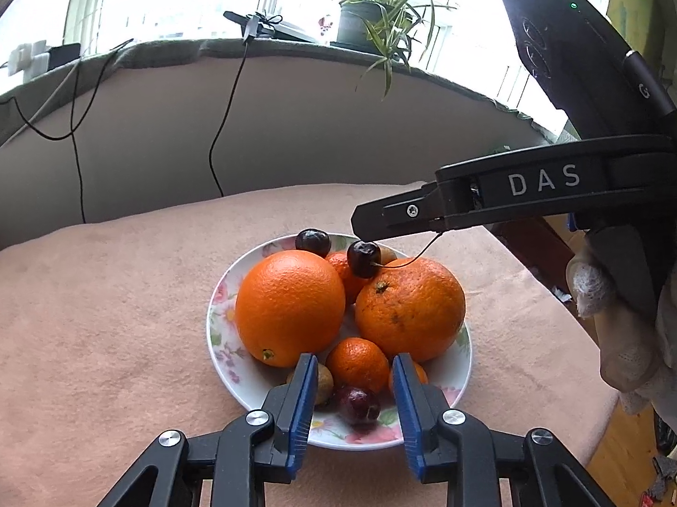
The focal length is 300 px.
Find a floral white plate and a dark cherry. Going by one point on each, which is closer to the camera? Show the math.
Floral white plate: pixel (246, 377), depth ≈ 15.2 cm
Dark cherry: pixel (311, 240), depth ≈ 22.2 cm
Comparison: 15.2 < 22.2
Closer: floral white plate
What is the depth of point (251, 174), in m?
0.447
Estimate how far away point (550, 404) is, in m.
0.205
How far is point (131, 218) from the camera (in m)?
0.257
